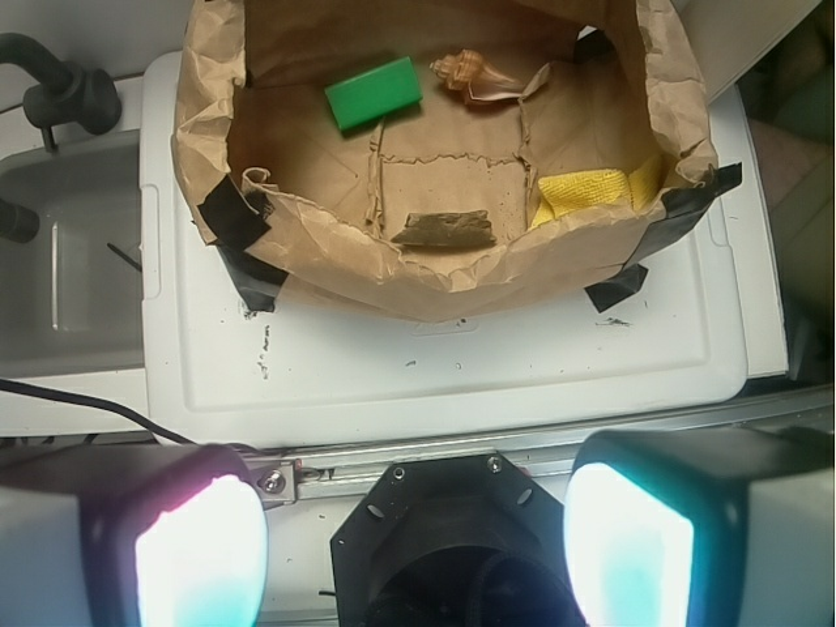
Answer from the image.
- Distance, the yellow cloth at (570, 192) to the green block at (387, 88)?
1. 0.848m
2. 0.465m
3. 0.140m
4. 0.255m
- 3. 0.140m
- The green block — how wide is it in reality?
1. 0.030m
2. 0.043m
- 1. 0.030m
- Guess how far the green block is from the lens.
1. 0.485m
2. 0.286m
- 2. 0.286m
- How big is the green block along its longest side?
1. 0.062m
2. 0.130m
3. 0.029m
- 1. 0.062m
